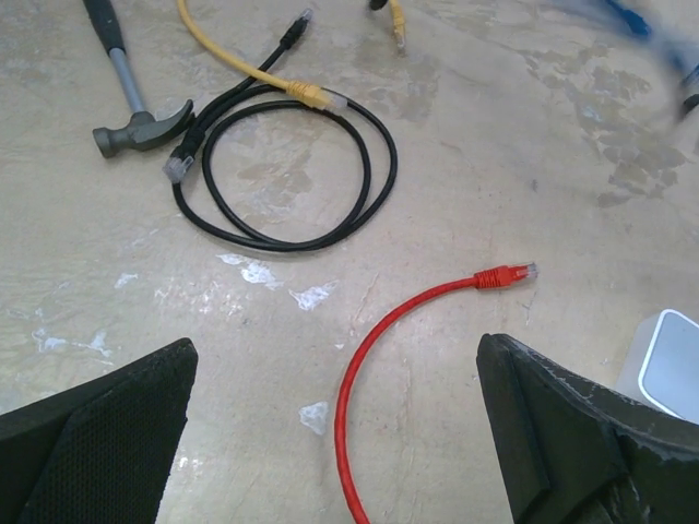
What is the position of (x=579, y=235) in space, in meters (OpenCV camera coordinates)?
(0.170, -0.020, 0.337)

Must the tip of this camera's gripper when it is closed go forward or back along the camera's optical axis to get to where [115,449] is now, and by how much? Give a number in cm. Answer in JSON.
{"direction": "back", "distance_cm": 5.2}

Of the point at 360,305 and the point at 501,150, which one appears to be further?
the point at 501,150

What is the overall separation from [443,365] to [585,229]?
0.159m

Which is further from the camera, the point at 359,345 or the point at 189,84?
the point at 189,84

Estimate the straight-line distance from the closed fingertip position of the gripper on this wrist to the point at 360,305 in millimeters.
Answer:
140

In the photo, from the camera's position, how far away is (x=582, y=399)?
3.56 inches

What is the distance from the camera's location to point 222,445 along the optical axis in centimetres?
24.3

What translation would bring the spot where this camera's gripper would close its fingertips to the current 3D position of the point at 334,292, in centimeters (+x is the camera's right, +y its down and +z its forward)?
(-0.7, -0.7, 14.1)

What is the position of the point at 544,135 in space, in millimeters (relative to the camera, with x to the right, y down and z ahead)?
(160, -103, 377)

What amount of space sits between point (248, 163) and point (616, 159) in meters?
0.295

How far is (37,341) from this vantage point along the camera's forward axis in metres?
0.253

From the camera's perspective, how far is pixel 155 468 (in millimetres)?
116

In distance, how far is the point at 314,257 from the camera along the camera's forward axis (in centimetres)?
29.8

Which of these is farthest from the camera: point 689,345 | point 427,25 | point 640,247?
point 427,25

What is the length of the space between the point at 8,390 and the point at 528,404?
25.3 centimetres

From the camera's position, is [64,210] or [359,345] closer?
[359,345]

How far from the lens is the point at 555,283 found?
0.316 m

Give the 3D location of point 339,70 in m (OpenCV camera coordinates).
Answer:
(-0.008, -0.151, 0.372)

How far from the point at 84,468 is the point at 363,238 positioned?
237mm

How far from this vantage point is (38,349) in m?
0.251

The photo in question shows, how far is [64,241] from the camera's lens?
0.279 m

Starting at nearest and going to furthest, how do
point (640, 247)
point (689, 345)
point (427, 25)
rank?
point (689, 345)
point (640, 247)
point (427, 25)

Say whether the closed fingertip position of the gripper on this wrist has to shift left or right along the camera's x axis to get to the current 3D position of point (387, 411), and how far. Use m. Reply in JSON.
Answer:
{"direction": "right", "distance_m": 0.023}

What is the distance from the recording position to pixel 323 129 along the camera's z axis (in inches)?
13.54

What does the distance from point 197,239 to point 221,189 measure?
0.130 feet

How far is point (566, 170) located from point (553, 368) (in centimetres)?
29.6
